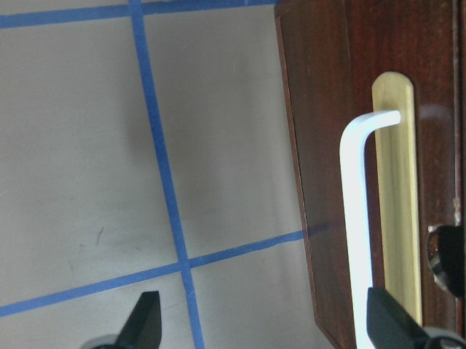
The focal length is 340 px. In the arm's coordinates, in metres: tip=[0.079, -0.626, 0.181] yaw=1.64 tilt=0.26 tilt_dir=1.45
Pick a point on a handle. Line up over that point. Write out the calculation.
Handle: pixel (356, 219)
Where the gripper would land: (201, 206)
Gap right in the image ≈ 0.063 m
Gap up in the image ≈ 0.026 m (as if seen from straight overhead; perspective puts the point's pixel below the landing spot)
Image right, in the arm's axes = (cos(yaw), sin(yaw)) = (cos(1.64), sin(1.64)) = (-0.069, 0.998)
Image up, in the arm's axes = (-sin(yaw), cos(yaw)) = (-0.998, -0.069)
Move = gap right × image right + gap up × image up = 0.063 × (-0.069, 0.998) + 0.026 × (-0.998, -0.069) = (-0.030, 0.061) m
New position = tip + move = (0.079, -0.626) + (-0.030, 0.061) = (0.049, -0.565) m
Distance to move = √((-0.030)² + 0.061²) = 0.068 m
Lined up before the move (within 0.02 m)? 0.068 ≥ 0.02, so no
